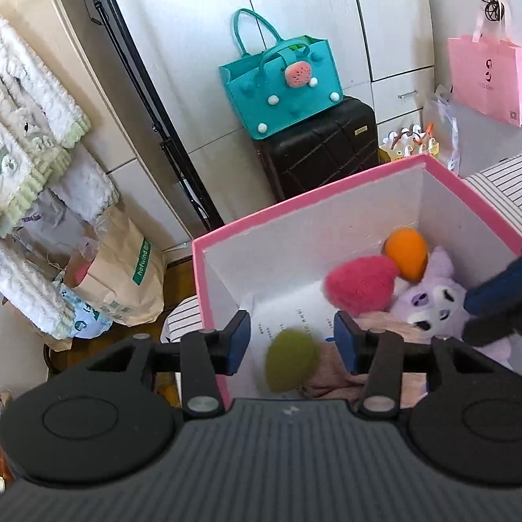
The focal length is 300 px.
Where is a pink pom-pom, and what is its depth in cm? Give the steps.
Pixel: (357, 287)
Opposite edges: (325, 293), (395, 278)
Size in pixels = sqrt((395 - 325)^2 + (293 - 278)^2) = 72 px
True size: about 6.3 cm
Depth = focal length * true size / size in pixels = 300 * 6.3 / 72 = 26.2 cm
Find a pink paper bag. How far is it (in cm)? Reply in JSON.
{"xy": [489, 69], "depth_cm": 66.7}
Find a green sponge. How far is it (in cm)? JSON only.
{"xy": [284, 368], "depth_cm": 21.9}
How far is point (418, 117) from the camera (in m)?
1.133
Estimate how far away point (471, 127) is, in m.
0.960
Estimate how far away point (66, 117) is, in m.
0.603
